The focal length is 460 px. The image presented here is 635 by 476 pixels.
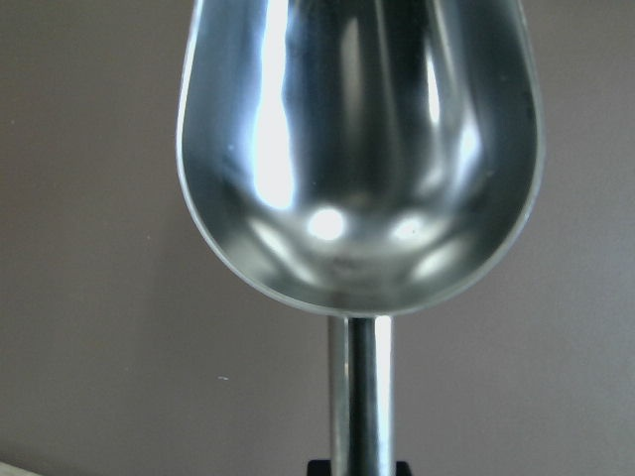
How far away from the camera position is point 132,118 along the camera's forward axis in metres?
0.28

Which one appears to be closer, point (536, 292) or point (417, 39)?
point (417, 39)

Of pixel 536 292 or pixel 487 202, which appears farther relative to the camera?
pixel 536 292

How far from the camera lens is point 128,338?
0.914 ft

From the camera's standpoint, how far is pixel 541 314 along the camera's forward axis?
273mm

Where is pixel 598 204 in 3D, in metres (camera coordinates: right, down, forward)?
(0.166, -0.019, 0.272)

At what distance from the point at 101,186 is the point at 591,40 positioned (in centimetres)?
30.6

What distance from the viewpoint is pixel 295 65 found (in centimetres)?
12.7

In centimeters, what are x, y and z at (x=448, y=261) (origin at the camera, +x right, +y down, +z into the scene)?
(3.4, 0.6, 12.0)

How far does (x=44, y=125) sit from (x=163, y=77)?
0.258 feet

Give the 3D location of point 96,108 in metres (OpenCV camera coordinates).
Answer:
(-0.135, -0.078, 0.278)

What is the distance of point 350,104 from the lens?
0.12m

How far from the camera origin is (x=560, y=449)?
27.4 cm

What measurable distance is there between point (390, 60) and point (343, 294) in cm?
6.4

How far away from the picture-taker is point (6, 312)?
0.919 feet

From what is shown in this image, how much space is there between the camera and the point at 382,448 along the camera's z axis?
11.6 cm

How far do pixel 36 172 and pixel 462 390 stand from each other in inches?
11.42

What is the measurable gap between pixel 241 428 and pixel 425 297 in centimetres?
20.4

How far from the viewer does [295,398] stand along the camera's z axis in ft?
0.91

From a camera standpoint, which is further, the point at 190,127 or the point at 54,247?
the point at 54,247

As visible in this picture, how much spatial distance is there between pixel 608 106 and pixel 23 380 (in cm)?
39.0
